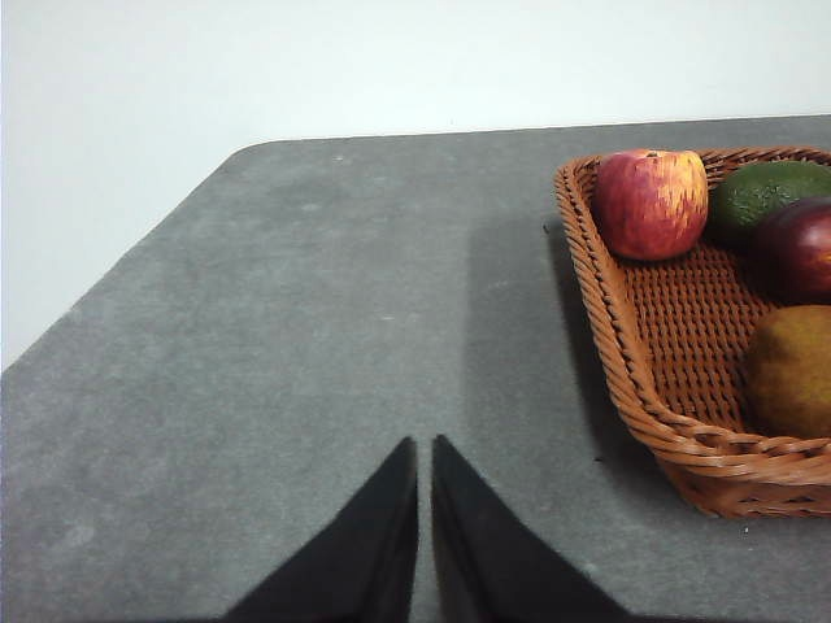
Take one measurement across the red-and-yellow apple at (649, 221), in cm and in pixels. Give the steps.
Real span ≈ 6.8 cm
Opposite edges: (649, 149), (649, 260)
Span in pixels = 260 - 149 = 111 px
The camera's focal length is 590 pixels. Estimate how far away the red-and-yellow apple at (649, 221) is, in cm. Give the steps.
Depth = focal length × real span / span in pixels = 590 × 6.8 / 111 = 36.1 cm
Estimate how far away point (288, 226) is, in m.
0.511
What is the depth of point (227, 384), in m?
0.332
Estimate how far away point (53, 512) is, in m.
0.265
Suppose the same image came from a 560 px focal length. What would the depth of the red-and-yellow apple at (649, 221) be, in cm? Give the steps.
Depth = focal length × real span / span in pixels = 560 × 6.8 / 111 = 34.3 cm
